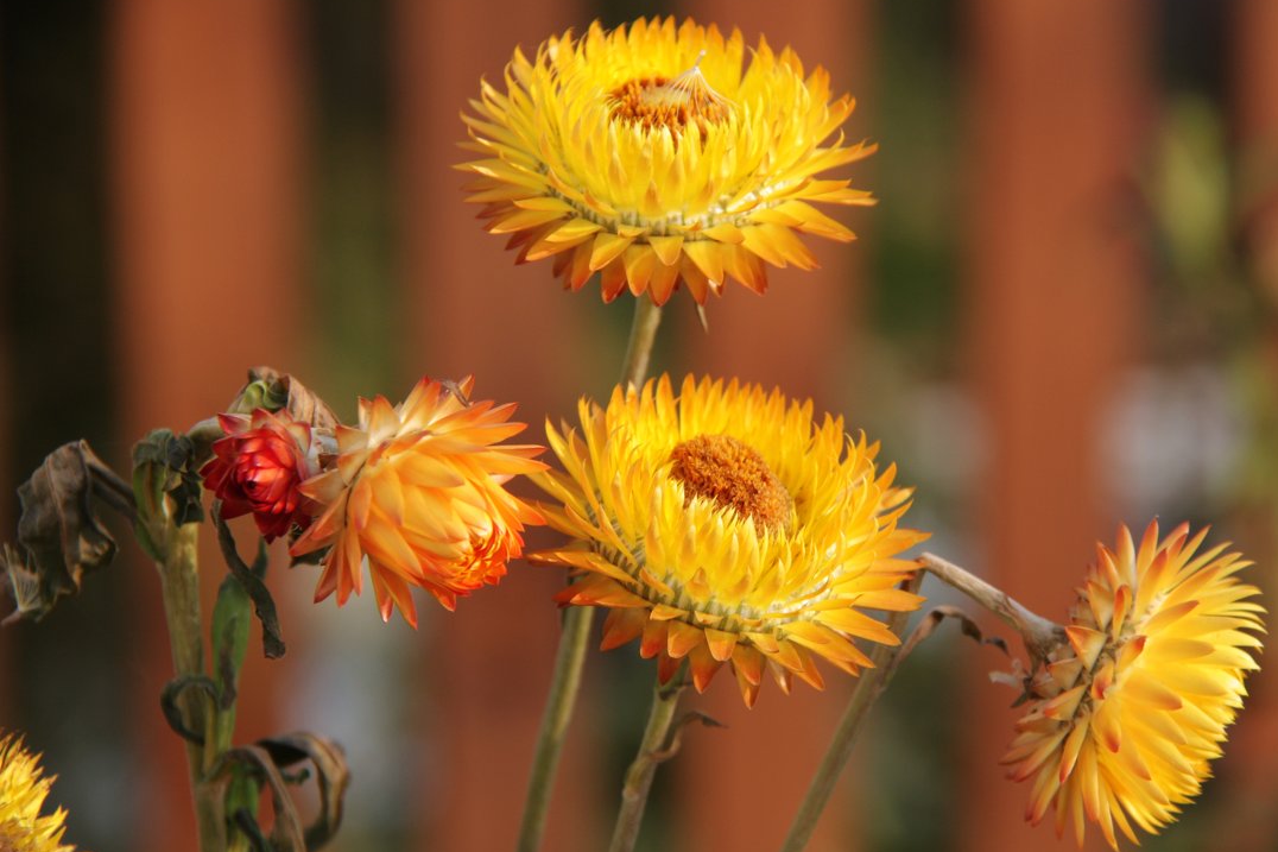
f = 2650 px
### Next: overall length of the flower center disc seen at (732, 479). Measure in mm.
16mm

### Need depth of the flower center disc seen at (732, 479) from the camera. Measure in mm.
311mm

